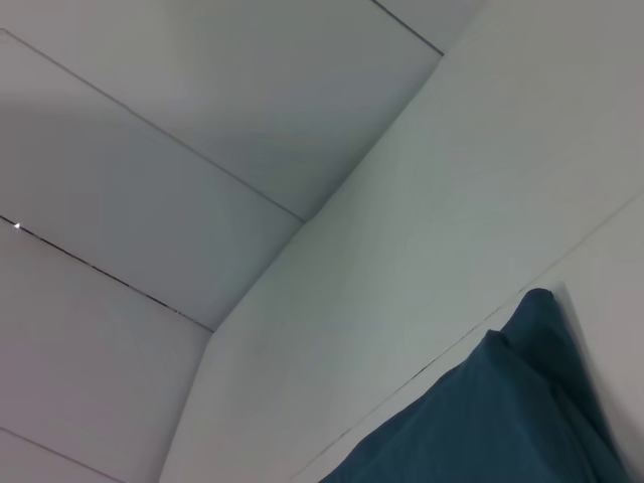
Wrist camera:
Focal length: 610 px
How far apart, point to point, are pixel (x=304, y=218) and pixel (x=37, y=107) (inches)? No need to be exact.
Estimated: 19 inches.
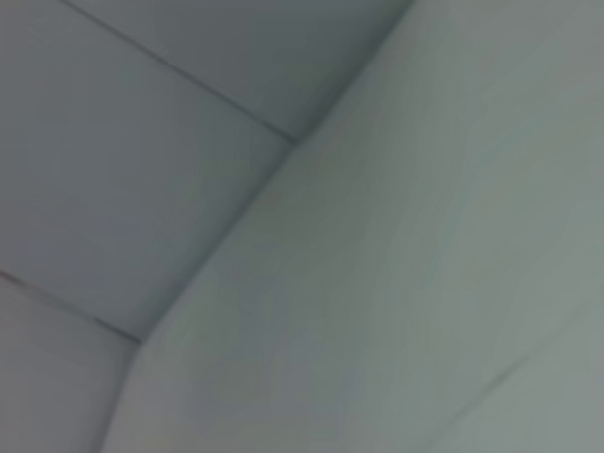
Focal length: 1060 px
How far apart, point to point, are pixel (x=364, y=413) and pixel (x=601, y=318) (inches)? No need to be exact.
Estimated: 8 inches.
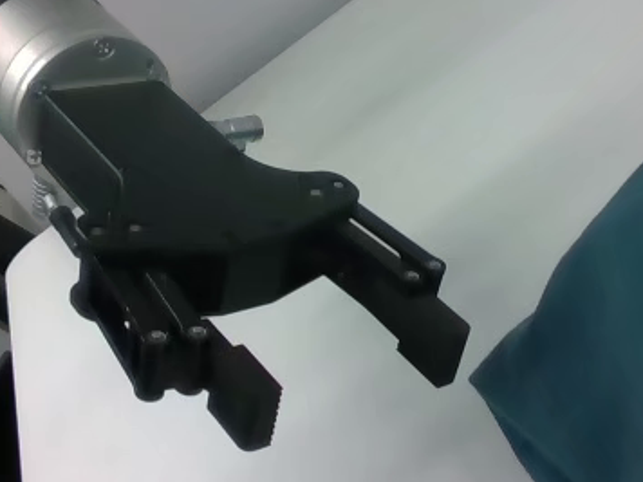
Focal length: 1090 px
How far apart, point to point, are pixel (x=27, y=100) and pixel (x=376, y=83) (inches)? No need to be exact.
Estimated: 14 inches.
